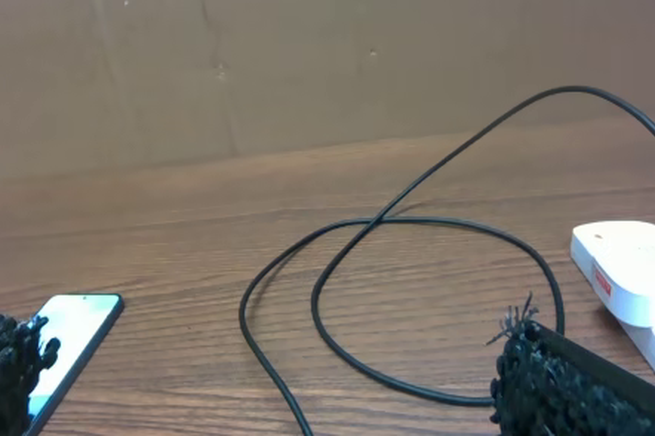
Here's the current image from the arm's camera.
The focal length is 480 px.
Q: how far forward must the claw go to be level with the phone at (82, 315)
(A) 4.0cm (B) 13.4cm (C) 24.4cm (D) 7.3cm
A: (C)
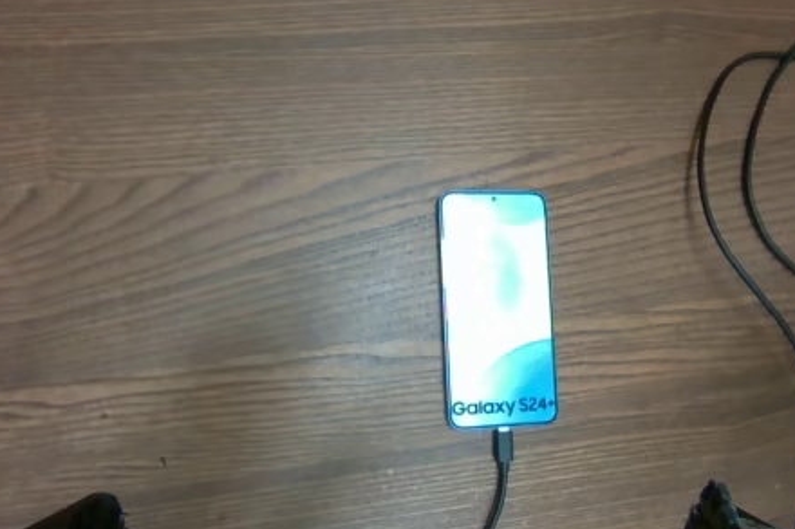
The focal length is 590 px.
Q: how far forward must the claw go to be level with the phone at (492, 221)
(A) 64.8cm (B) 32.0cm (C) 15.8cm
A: (B)
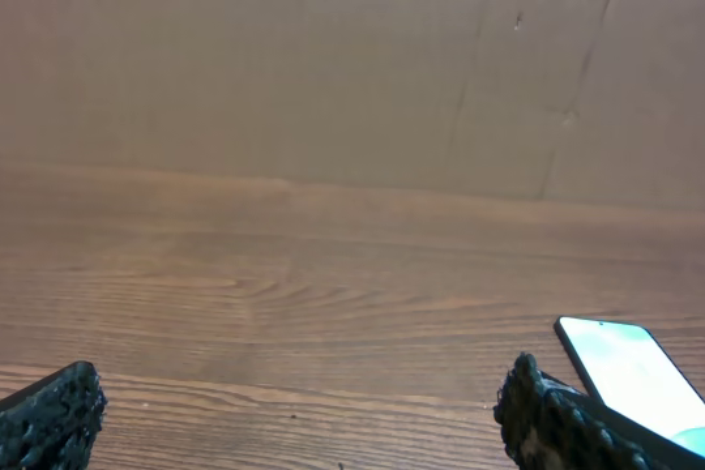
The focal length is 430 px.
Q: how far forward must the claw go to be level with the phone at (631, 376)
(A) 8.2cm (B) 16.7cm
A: (B)
